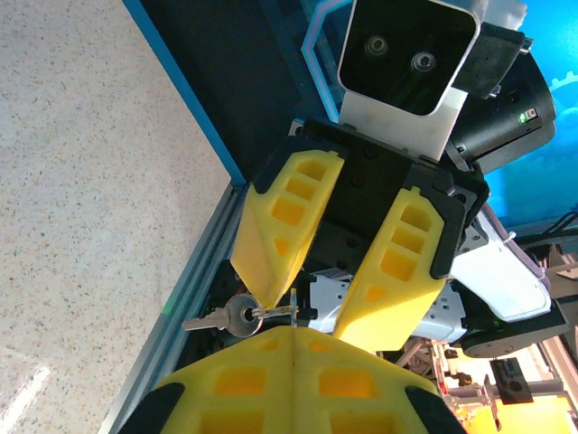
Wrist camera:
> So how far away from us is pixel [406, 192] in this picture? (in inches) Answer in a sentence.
Pixel [406, 192] has a depth from the camera of 5.4 inches.
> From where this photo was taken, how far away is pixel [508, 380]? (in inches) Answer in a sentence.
Pixel [508, 380] is at a depth of 116.2 inches.
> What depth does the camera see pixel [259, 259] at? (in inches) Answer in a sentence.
Pixel [259, 259] has a depth from the camera of 4.4 inches.
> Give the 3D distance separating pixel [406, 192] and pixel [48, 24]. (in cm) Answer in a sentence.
A straight line from pixel [406, 192] to pixel [48, 24] would be 43.4 centimetres long.
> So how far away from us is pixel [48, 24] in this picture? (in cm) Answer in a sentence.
In this image, the depth of pixel [48, 24] is roughly 37.4 centimetres.
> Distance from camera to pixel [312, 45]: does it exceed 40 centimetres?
Yes.
